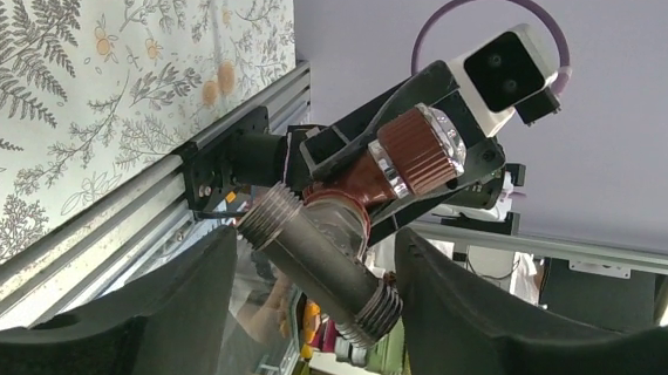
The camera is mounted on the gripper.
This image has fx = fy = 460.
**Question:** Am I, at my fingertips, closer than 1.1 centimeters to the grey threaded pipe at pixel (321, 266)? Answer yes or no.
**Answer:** No.

